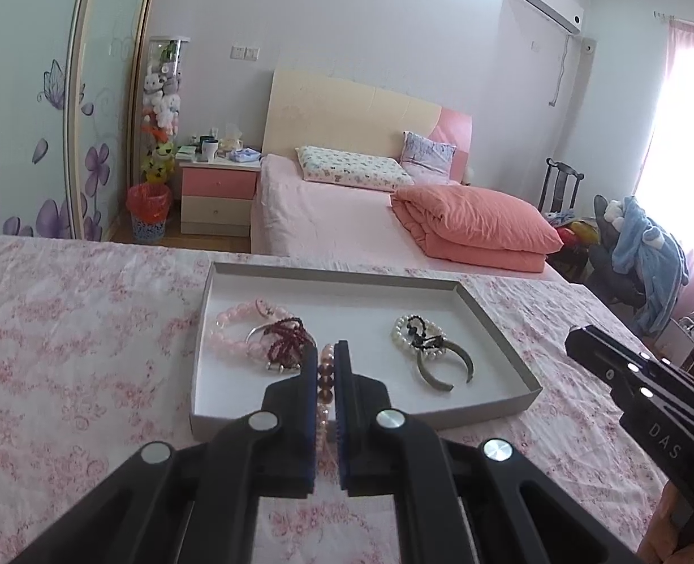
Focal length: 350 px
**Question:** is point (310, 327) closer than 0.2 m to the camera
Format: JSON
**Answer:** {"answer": false}

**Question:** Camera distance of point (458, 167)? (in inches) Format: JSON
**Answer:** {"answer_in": 94.4}

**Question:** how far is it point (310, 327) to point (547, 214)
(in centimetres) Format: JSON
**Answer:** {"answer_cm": 253.7}

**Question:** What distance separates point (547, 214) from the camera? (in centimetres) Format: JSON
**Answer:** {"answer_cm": 228.6}

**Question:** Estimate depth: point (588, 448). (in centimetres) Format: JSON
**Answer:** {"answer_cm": 28.2}

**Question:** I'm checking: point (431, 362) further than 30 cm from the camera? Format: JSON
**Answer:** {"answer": true}

